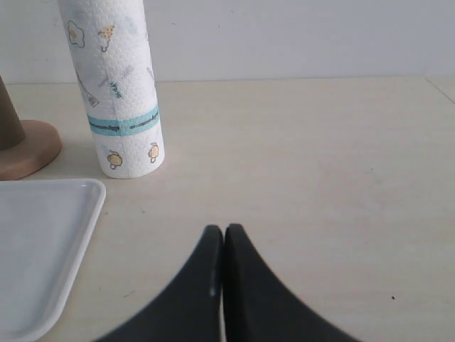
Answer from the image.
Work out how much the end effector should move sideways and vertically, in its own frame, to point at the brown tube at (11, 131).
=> It's 27.3 centimetres left and 5.7 centimetres down in the gripper's frame.
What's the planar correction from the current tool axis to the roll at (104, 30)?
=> Aligning the claw with the roll at (104, 30) in the tool frame takes 11.1 centimetres left and 6.7 centimetres up.
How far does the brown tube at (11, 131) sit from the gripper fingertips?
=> 44.1 centimetres from the fingertips.
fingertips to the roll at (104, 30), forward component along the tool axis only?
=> 25.4 centimetres in the pointing direction.
